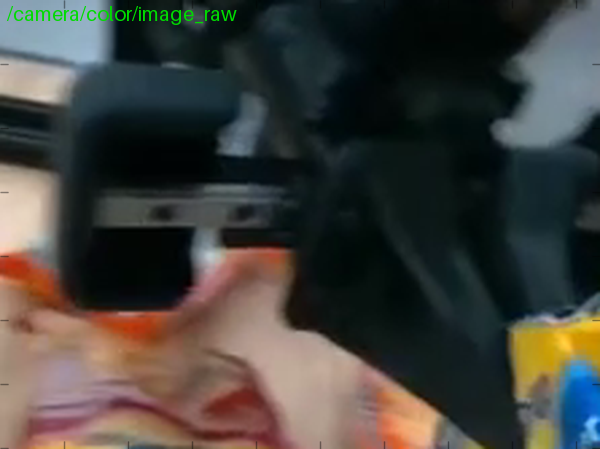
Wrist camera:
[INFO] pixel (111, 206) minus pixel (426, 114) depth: -31 mm
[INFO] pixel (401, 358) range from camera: 205 mm
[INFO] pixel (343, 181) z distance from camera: 200 mm
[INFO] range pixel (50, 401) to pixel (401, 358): 228 mm
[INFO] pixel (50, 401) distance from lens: 382 mm
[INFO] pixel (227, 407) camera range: 421 mm
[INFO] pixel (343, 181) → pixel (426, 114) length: 40 mm
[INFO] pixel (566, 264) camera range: 210 mm
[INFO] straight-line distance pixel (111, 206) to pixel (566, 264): 108 mm
